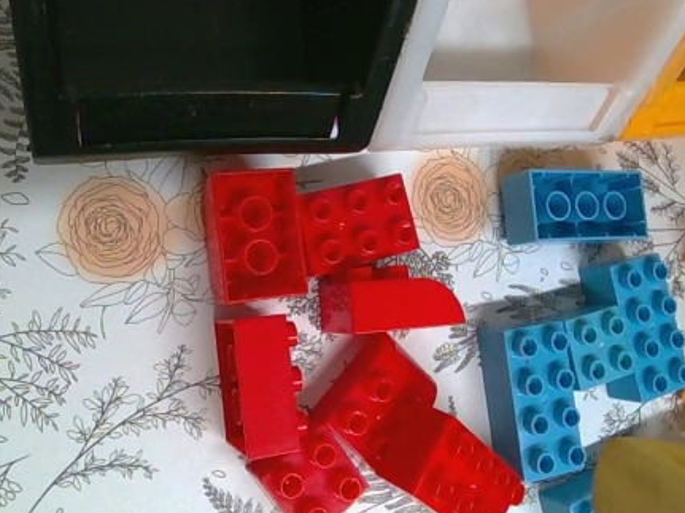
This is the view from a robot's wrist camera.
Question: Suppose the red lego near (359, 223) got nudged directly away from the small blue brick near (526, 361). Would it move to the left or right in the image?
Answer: Left.

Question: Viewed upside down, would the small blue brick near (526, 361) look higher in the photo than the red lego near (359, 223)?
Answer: Yes.

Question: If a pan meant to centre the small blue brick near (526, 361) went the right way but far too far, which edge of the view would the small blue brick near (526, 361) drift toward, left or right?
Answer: Left.

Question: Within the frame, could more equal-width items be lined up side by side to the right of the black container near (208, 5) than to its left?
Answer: Yes.

